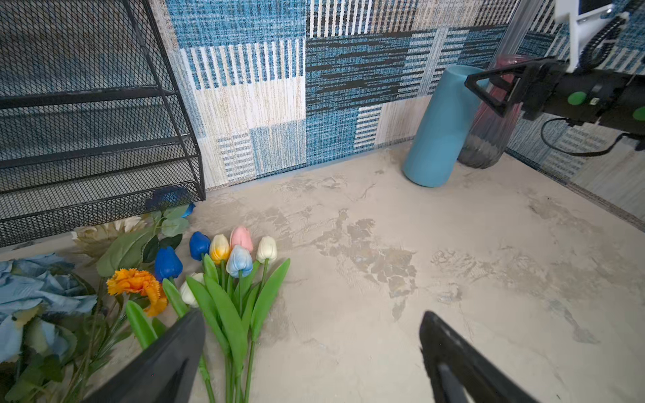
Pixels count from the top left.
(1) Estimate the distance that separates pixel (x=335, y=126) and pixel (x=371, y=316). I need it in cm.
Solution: 40.1 centimeters
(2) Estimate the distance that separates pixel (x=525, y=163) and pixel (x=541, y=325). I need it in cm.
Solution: 50.0 centimeters
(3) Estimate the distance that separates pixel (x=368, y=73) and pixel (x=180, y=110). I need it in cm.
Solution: 39.6 centimeters
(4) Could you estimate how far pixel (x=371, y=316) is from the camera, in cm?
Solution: 31.9 centimeters
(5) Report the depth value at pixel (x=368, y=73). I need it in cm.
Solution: 51.2 centimeters
